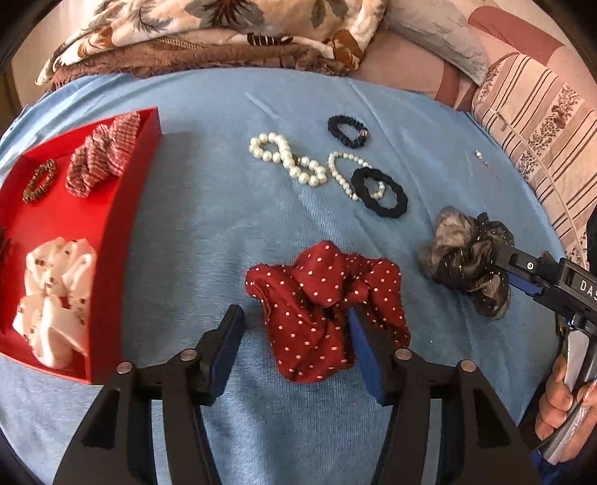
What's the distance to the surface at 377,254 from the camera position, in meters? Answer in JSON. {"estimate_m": 0.165}
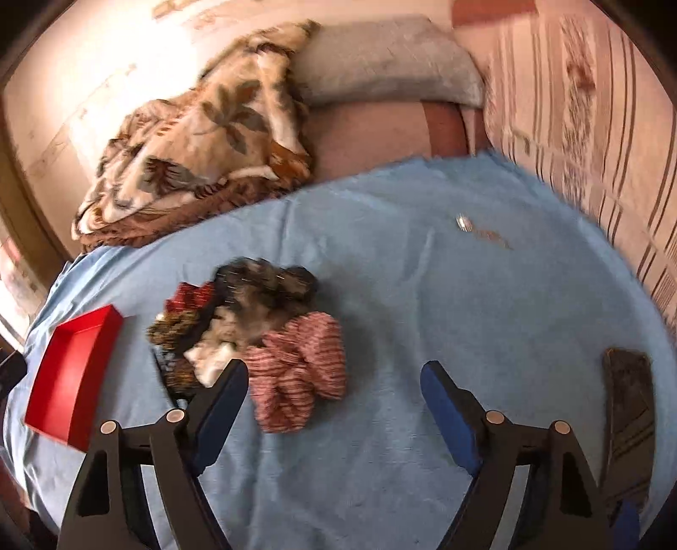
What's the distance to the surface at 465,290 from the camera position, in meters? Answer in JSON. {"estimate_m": 0.228}
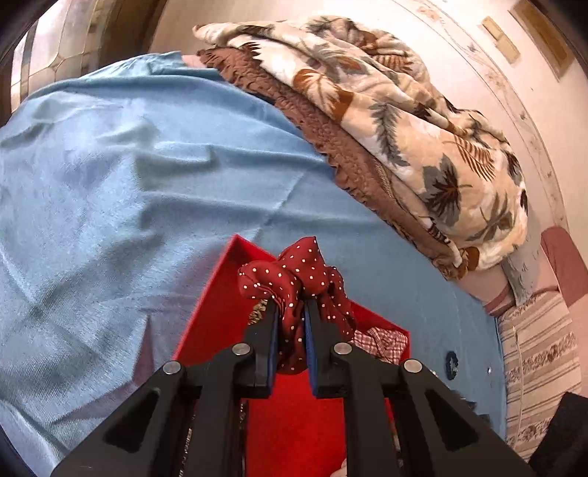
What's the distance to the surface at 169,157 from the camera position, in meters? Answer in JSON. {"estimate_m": 0.219}
